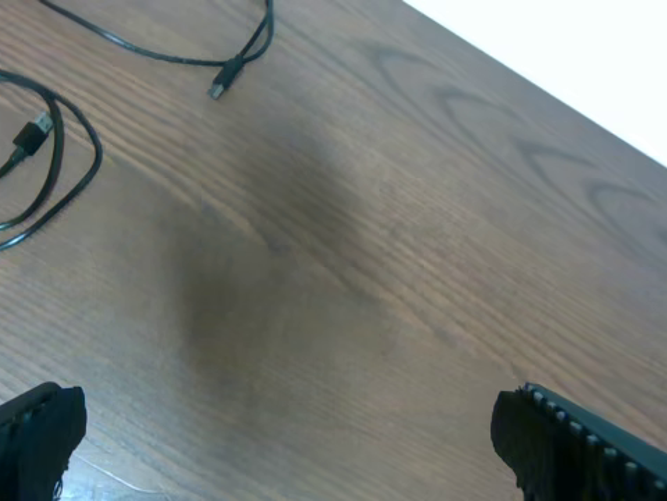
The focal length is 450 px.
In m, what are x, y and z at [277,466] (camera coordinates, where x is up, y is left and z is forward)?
(-0.151, 0.040, 0.311)

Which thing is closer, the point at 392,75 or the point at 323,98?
the point at 323,98

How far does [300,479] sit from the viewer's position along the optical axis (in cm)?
31.4

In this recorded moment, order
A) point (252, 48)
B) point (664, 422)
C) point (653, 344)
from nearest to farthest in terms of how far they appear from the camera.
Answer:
point (252, 48)
point (664, 422)
point (653, 344)

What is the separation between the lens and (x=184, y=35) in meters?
0.400

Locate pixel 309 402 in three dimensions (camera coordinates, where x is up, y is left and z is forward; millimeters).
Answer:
(-113, 19, 334)

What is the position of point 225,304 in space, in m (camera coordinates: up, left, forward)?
(-0.040, 0.082, 0.335)

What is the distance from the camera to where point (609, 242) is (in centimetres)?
50.7

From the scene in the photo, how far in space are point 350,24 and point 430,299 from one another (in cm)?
29.9

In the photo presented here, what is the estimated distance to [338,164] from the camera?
0.414m

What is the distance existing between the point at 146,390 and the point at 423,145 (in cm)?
33.5

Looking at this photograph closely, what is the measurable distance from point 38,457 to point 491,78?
21.88 inches

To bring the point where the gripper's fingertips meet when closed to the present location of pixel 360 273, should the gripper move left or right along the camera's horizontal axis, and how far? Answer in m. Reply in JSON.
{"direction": "right", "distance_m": 0.031}

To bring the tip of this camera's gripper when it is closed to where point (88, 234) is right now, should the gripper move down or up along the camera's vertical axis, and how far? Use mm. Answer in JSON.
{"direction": "up", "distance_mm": 46}

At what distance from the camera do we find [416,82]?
0.483 meters

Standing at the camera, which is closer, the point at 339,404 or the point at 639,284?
the point at 339,404

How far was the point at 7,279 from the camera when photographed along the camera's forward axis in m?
0.285

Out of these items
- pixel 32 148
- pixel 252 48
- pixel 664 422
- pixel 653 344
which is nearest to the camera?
pixel 32 148

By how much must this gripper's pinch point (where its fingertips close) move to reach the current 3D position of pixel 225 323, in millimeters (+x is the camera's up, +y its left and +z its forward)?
(-20, 71, 236)

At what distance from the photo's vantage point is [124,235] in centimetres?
32.4

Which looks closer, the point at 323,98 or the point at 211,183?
the point at 211,183

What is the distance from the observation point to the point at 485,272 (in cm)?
43.4

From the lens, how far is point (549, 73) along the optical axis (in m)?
0.537

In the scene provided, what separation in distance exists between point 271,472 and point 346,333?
11.6 cm

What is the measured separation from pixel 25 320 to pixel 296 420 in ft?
0.652

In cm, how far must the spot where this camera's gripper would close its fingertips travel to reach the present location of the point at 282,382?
24.7

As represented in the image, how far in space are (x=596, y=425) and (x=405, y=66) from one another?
466mm
